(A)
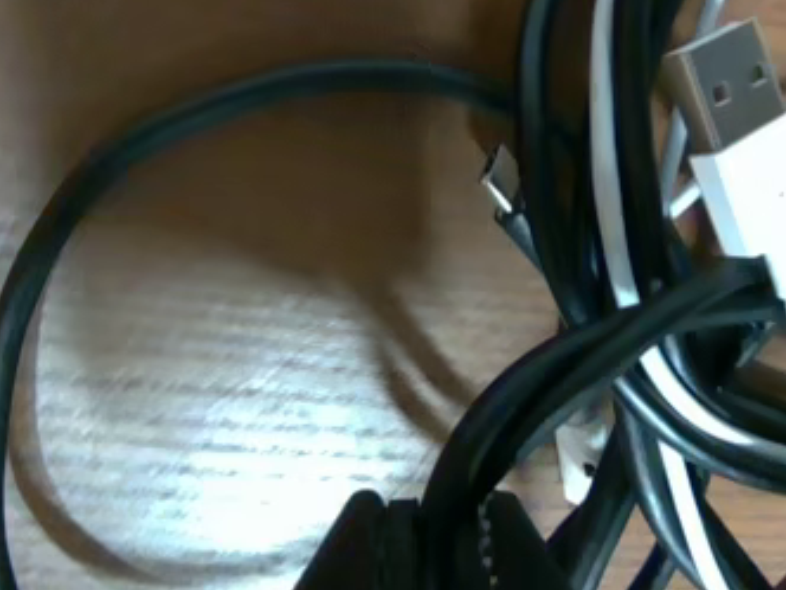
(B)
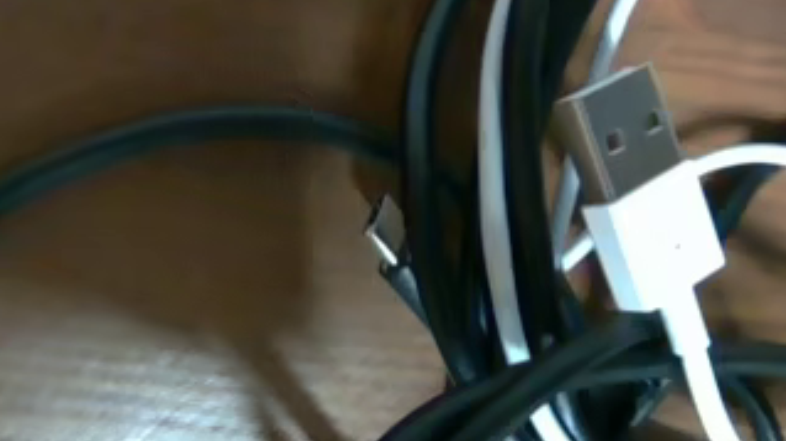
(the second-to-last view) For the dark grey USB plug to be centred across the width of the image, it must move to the left.
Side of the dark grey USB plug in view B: right.
